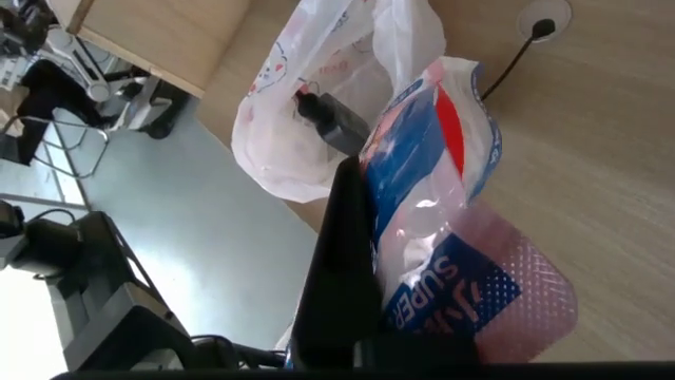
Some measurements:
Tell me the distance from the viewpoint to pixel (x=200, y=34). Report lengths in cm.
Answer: About 74.3 centimeters from the camera.
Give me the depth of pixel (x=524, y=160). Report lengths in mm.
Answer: The depth is 392 millimeters.
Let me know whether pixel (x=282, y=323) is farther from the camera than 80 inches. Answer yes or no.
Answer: No
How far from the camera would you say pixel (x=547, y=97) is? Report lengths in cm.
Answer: Pixel (x=547, y=97) sits about 39.3 centimeters away.
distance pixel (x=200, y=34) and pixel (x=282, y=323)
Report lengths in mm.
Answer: I get 1173 millimeters.
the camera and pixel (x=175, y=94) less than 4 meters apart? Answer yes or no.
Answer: Yes
